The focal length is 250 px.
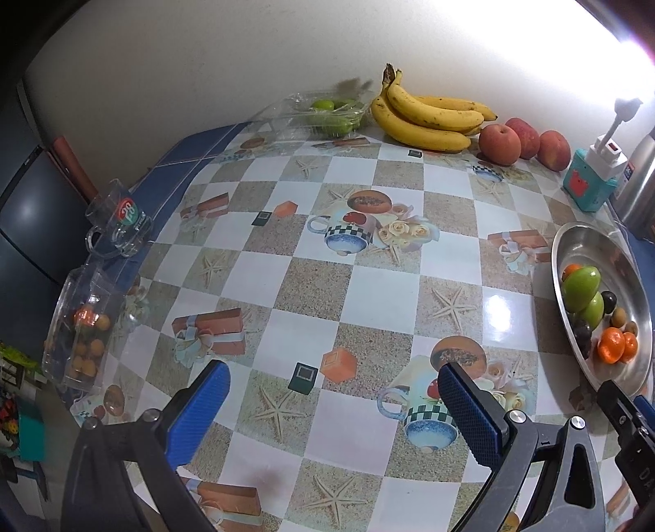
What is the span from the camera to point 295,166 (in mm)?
342

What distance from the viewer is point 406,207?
0.278 metres

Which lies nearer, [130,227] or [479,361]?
[479,361]

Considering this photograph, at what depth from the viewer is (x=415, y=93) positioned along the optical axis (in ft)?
1.168

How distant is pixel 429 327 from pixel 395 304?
1.48 inches

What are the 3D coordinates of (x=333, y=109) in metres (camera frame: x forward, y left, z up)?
(0.403, -0.004, 0.351)

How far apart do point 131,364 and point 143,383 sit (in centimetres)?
3.8

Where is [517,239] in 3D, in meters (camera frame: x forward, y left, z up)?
(0.236, -0.221, 0.058)

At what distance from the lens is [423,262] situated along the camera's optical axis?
241 millimetres

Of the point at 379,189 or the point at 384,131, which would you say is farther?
the point at 384,131

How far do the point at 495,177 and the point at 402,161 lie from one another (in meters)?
0.146

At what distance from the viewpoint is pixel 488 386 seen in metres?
0.174

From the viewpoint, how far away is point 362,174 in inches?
12.39

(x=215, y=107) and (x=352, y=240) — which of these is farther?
(x=215, y=107)

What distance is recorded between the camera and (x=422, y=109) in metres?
0.293

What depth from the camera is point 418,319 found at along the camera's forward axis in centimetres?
21.4

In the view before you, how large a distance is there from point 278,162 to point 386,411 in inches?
14.43

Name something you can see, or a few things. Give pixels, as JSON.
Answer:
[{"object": "glass mug", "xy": [119, 223]}]
